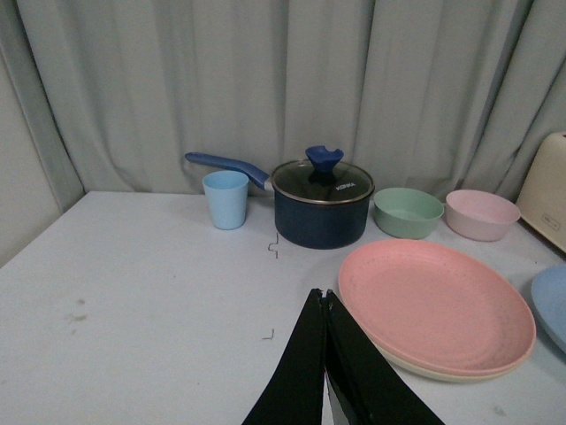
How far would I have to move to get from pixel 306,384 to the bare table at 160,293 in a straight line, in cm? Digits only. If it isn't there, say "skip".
44.8
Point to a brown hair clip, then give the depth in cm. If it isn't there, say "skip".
skip
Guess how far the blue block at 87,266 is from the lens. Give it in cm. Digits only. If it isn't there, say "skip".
skip
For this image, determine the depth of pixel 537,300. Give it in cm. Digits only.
44.6
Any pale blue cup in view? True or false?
True.
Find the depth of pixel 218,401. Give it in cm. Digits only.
34.4
